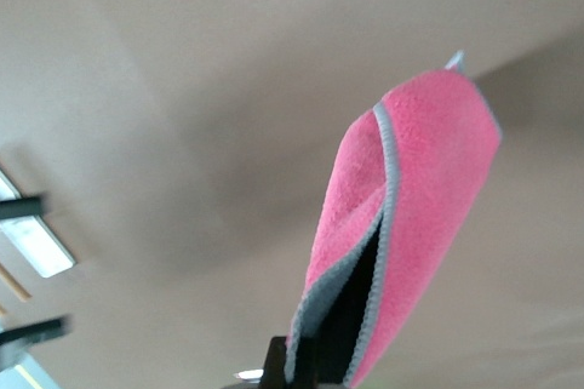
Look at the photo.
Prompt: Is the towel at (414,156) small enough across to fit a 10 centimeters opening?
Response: yes

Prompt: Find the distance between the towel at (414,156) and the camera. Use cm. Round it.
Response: 16

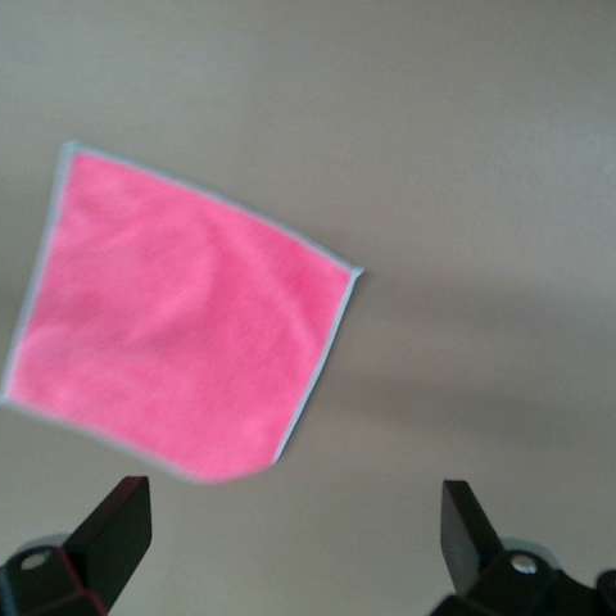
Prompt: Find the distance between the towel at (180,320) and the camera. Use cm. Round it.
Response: 40

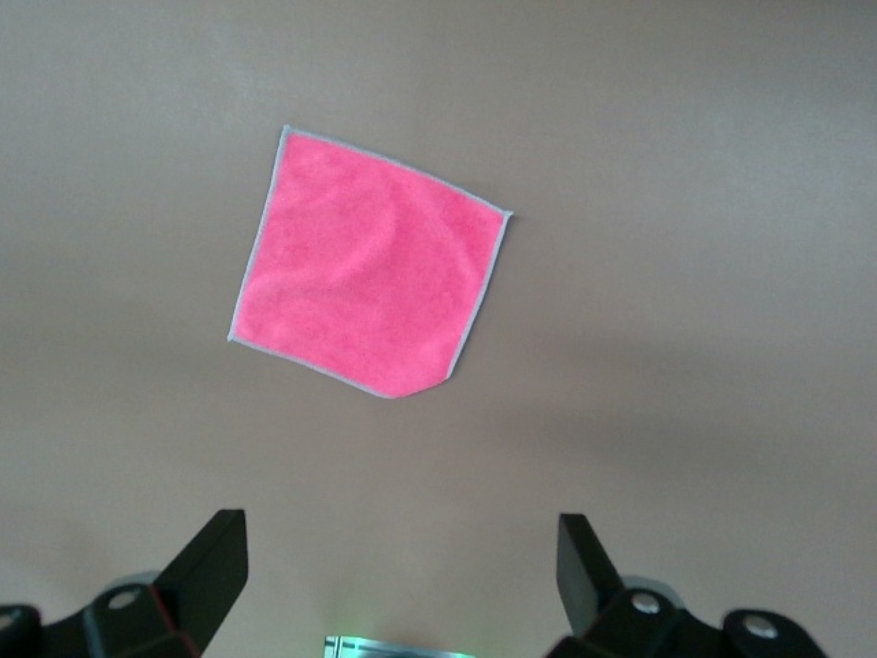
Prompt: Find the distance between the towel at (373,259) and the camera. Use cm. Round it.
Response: 55

